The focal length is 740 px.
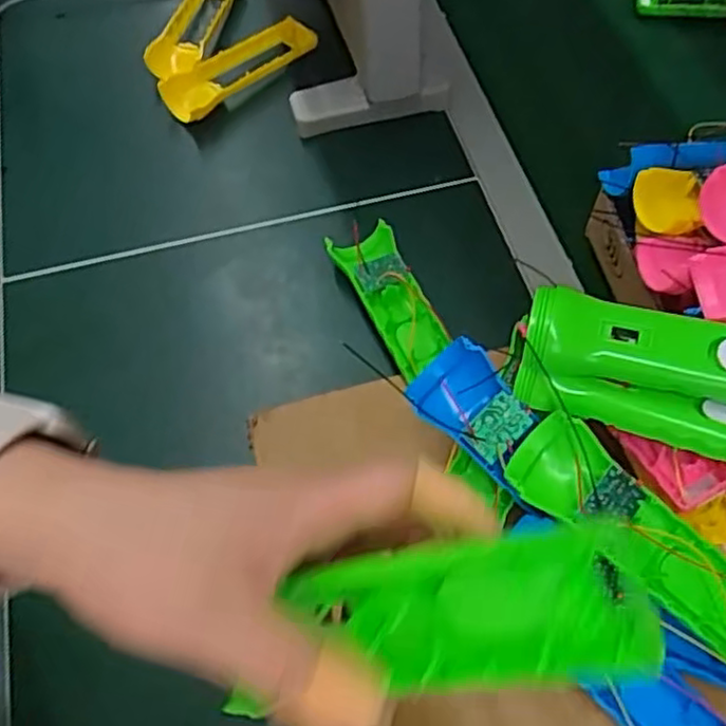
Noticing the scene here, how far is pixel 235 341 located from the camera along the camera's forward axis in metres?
0.583

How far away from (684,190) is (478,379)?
0.633 ft

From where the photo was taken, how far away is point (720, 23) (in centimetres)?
65.4

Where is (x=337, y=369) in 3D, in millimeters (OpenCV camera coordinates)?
(-19, 4, 551)

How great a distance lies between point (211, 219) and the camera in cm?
65.2

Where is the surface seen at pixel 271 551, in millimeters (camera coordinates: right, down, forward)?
(-28, 58, 234)

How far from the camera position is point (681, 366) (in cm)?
37.4

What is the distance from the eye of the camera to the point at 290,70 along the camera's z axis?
2.353 ft

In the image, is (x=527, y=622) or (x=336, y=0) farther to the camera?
(x=336, y=0)

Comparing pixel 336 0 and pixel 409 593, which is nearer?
pixel 409 593

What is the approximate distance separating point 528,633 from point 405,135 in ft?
1.775

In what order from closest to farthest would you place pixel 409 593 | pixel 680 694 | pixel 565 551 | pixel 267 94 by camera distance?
pixel 565 551
pixel 409 593
pixel 680 694
pixel 267 94

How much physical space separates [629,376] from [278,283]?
0.305m

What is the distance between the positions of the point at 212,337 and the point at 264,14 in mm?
424

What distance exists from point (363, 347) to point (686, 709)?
0.993ft

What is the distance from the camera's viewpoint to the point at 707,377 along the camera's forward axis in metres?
0.371

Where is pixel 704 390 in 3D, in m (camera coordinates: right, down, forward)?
(0.175, 0.014, 0.376)

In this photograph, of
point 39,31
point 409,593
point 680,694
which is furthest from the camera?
point 39,31

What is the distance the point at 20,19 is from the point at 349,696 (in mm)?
836

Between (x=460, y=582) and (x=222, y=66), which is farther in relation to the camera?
(x=222, y=66)

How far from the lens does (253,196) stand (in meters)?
0.652

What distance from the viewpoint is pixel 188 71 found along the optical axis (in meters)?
0.707

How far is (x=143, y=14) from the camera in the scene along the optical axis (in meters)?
0.805
